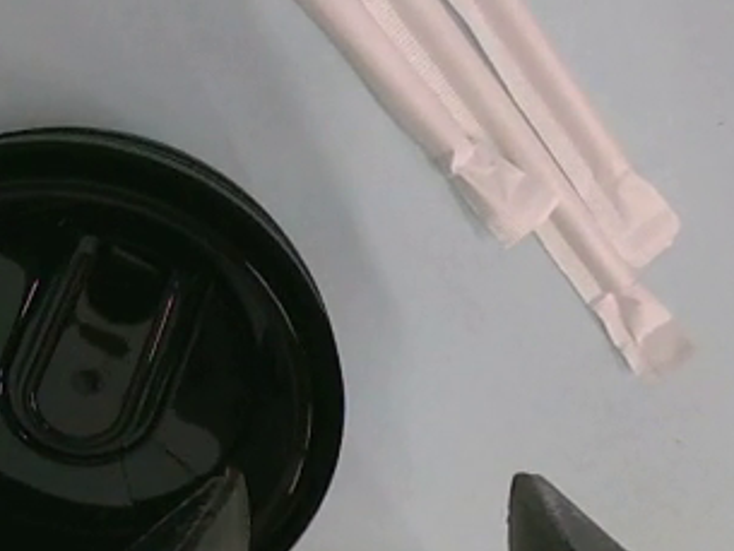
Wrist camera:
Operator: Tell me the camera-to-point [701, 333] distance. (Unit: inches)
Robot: 8.5 inches
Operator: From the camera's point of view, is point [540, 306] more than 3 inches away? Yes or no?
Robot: yes
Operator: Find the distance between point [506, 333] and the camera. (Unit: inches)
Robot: 8.1 inches
